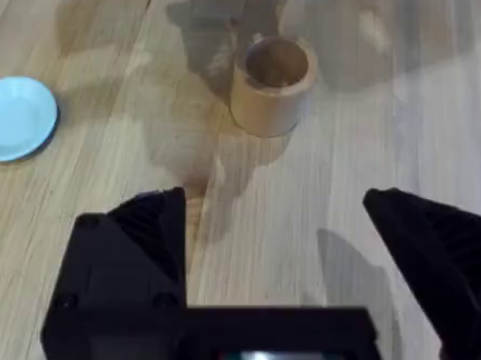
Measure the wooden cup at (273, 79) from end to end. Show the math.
Actual span ≈ 7.4 cm
Opposite edges: (262, 135), (282, 37)
Apparent span = √((282 - 262)² + (135 - 37)²) = 100 px
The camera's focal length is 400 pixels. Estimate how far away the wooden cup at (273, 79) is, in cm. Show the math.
Distance from the camera = focal length · actual span / apparent span = 400 · 7.4 / 100 = 29.6 cm
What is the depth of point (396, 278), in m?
0.270
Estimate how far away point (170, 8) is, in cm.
37.8
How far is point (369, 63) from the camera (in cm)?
34.4
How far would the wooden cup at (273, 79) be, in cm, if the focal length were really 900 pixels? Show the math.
Distance from the camera = focal length · actual span / apparent span = 900 · 7.4 / 100 = 66.6 cm
